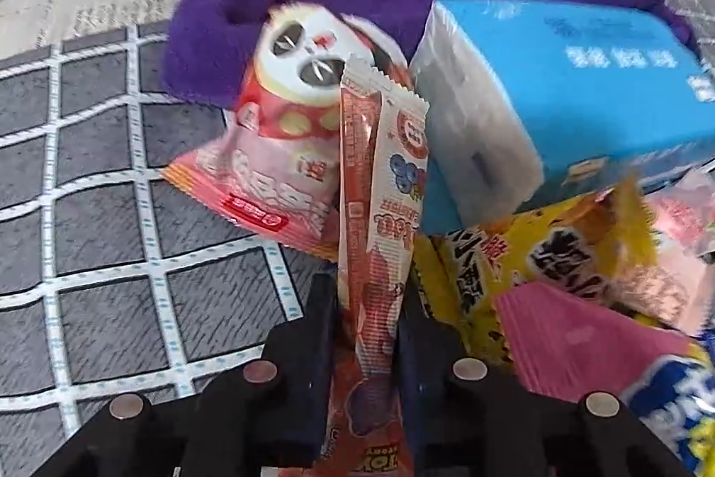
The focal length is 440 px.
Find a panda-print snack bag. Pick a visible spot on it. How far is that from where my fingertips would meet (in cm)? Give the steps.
Where the fingertips would meet: pixel (359, 289), depth ≈ 13.1 cm
Panda-print snack bag: pixel (268, 174), depth ≈ 12.9 cm
Ahead = object depth - fingertip depth = 12.9 - 13.1 = -0.2 cm
Right of the fingertips ≈ -2.8 cm
Down from the fingertips ≈ -3.5 cm
Distance = sqrt(ahead^2 + right^2 + down^2) = sqrt((-0.2)^2 + (-2.8)^2 + (-3.5)^2) = 4.5 cm
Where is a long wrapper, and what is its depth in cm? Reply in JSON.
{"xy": [366, 459], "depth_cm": 9.2}
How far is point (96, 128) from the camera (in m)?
0.163
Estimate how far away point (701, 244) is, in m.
0.161
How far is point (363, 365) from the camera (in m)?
0.093
